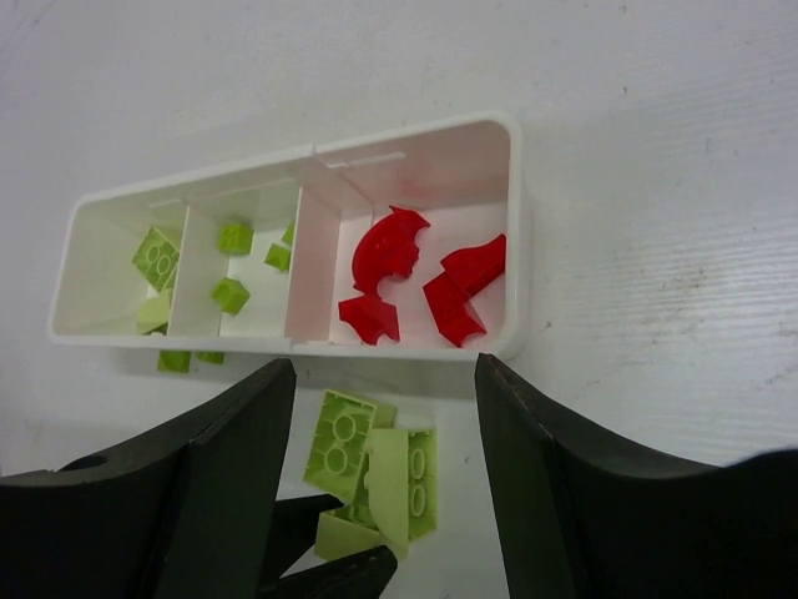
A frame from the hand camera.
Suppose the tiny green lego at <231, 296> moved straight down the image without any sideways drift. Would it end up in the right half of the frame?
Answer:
No
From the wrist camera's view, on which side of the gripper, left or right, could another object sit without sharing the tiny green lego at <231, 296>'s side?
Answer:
Right
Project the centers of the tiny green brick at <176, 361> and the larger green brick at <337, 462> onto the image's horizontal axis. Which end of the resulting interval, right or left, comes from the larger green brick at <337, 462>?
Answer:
Right
